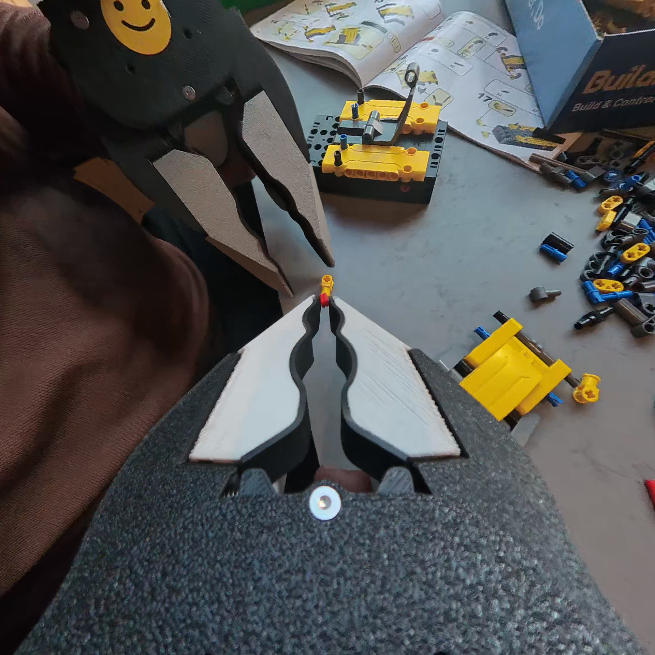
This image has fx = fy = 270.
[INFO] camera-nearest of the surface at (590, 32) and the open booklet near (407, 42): surface at (590, 32)
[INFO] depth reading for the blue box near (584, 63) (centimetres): 17.7
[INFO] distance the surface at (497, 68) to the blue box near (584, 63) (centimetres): 9.6
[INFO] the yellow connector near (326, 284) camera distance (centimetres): 19.2
